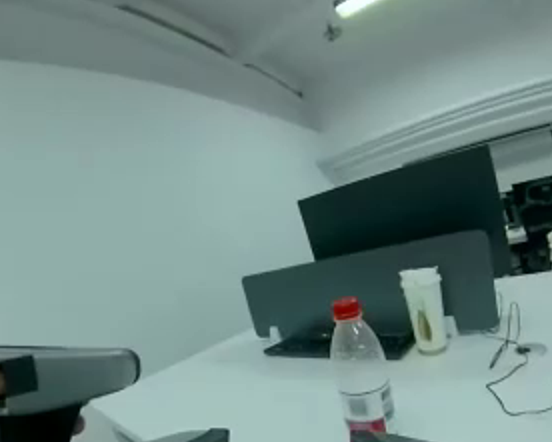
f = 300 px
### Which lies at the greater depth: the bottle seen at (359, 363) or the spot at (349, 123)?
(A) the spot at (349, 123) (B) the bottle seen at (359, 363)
A

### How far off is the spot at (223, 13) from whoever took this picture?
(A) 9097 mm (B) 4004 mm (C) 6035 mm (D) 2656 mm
D

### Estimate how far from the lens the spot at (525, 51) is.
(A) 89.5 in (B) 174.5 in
A

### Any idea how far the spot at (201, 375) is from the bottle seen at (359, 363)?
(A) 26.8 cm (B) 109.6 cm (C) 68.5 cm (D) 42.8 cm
C

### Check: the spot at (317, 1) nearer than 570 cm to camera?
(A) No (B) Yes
B

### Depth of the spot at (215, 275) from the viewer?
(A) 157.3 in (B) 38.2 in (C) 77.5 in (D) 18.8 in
C

